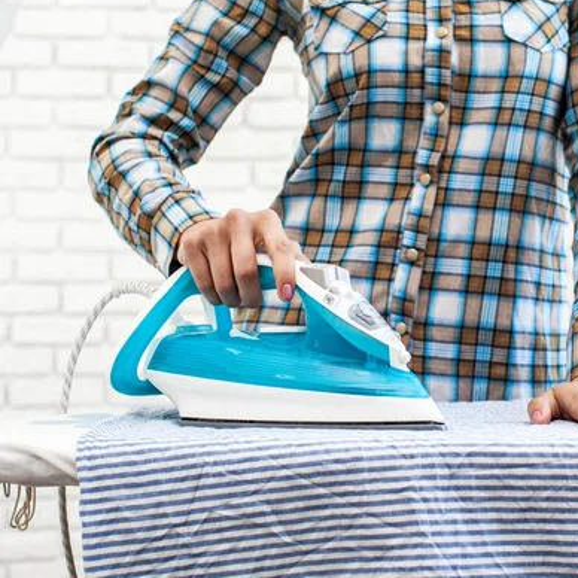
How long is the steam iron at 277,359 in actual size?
About 0.26 m.
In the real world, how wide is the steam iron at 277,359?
Roughly 0.13 m.
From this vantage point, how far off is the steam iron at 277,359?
The steam iron at 277,359 sits about 1.22 m away.
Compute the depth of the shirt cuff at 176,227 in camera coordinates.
Approximately 1.35 m.
